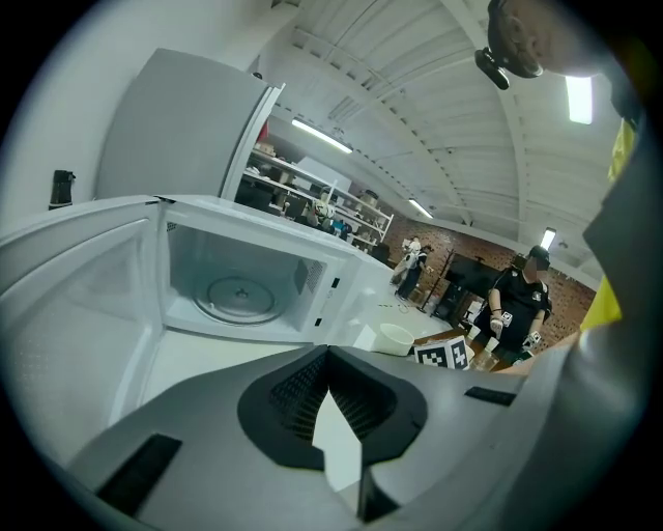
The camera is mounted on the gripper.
So how far away from us is the point at (224, 283) in this picture in m? Round it.
Answer: It's 0.4 metres away.
So how far away from us is the point at (437, 302) in this picture in m? Round it.
Answer: It's 3.5 metres away.
So how far away from us is the point at (318, 126) in this picture in m? Round it.
Answer: It's 2.5 metres away.
